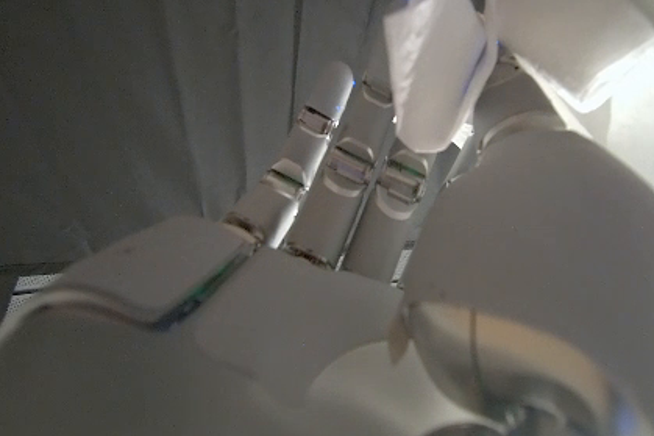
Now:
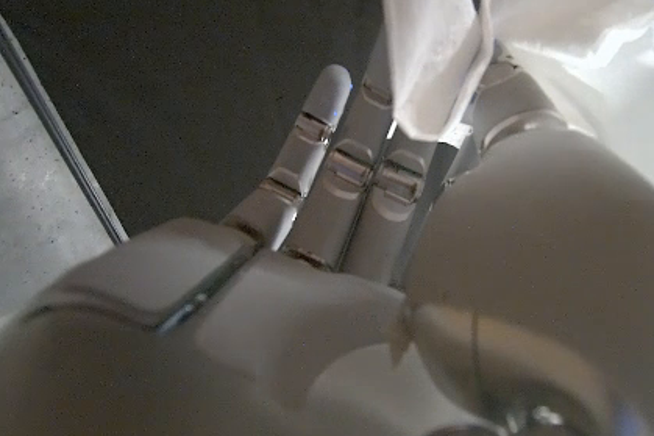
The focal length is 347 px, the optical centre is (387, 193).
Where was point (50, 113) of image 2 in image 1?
out of view
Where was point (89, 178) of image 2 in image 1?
out of view
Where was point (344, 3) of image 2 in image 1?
out of view
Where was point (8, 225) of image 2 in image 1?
out of view
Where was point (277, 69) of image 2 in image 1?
out of view
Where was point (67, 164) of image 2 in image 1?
out of view
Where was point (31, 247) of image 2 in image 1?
out of view
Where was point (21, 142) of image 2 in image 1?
out of view
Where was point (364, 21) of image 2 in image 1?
out of view
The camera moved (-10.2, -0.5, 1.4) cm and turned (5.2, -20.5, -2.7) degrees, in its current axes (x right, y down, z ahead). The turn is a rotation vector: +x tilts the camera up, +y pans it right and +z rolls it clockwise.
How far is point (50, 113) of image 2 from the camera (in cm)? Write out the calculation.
Match in image 1: out of view, so can't triangulate
Estimated depth ≈ 60.9 cm
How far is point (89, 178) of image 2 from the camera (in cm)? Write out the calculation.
Match in image 1: out of view, so can't triangulate
Estimated depth ≈ 69.7 cm
